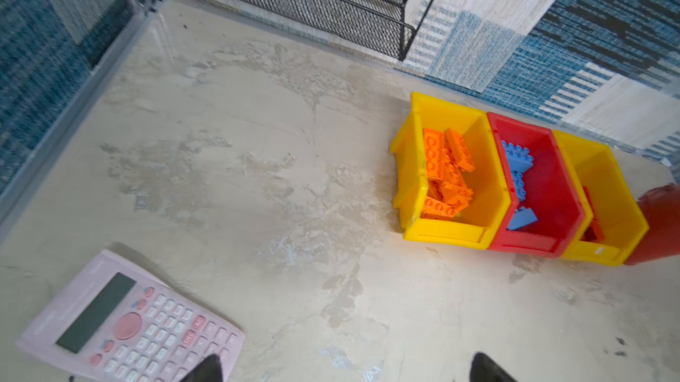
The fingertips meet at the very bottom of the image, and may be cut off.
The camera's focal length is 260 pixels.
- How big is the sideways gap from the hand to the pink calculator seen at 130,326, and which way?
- Left 18.2 cm
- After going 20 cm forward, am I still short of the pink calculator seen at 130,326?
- Nope
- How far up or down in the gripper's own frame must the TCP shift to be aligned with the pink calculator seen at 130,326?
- Down 8.8 cm
